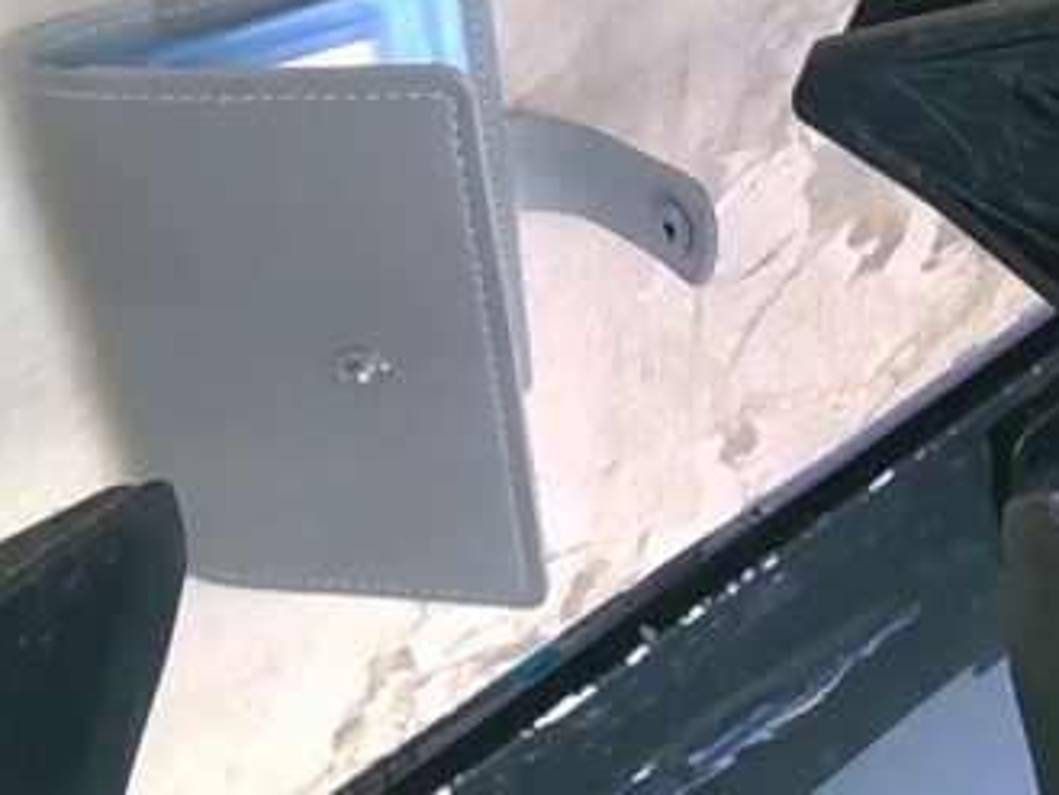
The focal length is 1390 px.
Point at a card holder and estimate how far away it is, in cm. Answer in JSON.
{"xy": [281, 152], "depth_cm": 20.7}
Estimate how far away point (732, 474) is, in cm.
37.0
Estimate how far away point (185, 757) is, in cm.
29.6
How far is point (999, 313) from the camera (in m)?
0.417
